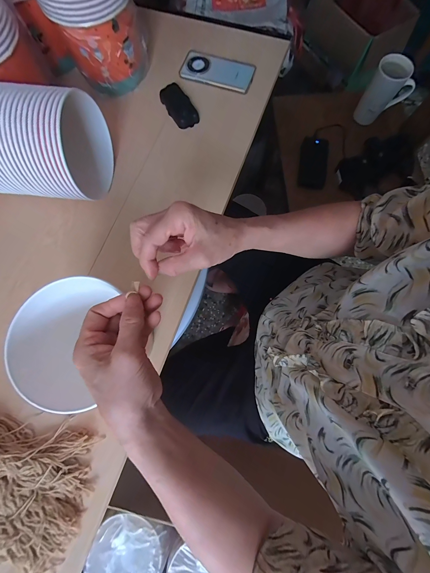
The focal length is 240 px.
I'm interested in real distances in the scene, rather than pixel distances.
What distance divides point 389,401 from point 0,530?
0.546m

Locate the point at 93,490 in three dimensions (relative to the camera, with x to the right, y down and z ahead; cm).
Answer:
(-18.9, 31.7, 37.2)

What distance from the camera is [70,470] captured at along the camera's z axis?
37.3 cm

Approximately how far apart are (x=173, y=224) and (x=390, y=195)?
28.8 centimetres

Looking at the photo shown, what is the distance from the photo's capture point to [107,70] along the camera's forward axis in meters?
0.498

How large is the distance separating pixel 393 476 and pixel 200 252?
0.784 ft

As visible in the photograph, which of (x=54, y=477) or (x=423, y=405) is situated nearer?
(x=423, y=405)

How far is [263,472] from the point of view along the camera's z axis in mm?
409

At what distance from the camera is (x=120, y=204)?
1.717ft

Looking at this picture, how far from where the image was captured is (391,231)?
0.293 metres

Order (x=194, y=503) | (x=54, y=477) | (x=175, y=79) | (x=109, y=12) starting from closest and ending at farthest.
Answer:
(x=194, y=503)
(x=54, y=477)
(x=109, y=12)
(x=175, y=79)

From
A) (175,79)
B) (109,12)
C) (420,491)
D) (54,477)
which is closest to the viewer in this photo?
(420,491)

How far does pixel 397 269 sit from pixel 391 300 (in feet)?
0.112

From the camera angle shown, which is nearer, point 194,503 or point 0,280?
point 194,503

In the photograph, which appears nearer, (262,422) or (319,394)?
(319,394)

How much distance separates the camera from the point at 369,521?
0.677 feet

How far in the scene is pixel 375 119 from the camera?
2.460 feet

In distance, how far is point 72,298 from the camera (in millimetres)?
309

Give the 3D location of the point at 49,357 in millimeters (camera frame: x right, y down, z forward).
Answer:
(-202, 87, 292)

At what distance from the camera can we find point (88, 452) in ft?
1.244

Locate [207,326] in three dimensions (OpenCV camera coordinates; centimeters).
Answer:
(-3.4, 17.9, 107.2)

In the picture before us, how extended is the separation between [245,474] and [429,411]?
1.050ft

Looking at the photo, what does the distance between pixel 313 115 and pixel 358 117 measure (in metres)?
0.138
